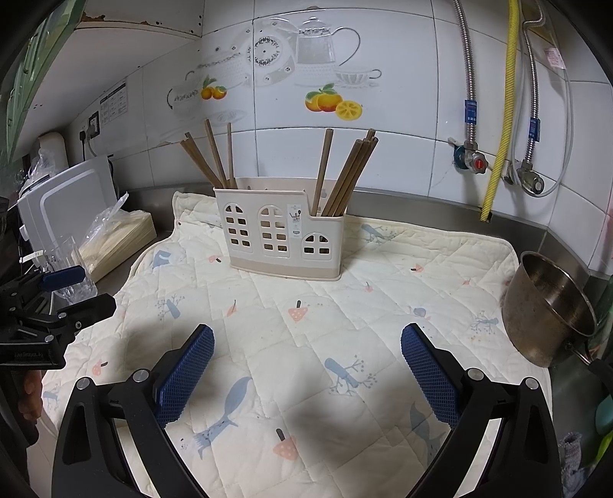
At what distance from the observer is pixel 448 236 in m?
0.375

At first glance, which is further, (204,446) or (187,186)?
(187,186)

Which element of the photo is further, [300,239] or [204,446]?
[300,239]

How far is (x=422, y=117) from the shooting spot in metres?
0.310

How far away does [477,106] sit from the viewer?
10.19 inches

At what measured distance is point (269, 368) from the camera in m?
0.237

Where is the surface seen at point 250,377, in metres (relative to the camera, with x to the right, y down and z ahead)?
(-0.060, 0.126, 0.228)

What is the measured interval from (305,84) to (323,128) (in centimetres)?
9.1

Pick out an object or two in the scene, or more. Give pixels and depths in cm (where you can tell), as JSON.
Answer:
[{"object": "mat", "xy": [345, 326], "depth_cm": 28.9}, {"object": "glass mug", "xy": [78, 292]}, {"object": "holder", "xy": [282, 234], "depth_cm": 33.4}, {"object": "metal bowl", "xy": [548, 307]}]

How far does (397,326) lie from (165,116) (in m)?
0.636

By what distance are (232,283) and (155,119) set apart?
466 millimetres

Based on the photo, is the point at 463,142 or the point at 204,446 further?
the point at 463,142

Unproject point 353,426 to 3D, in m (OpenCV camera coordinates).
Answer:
(0.044, 0.156, 0.178)

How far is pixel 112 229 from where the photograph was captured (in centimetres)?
42.8

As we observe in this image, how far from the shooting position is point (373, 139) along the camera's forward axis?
7.82 inches

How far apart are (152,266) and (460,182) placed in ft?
1.992

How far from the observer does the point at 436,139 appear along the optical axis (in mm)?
327

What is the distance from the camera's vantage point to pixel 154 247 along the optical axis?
0.427 m
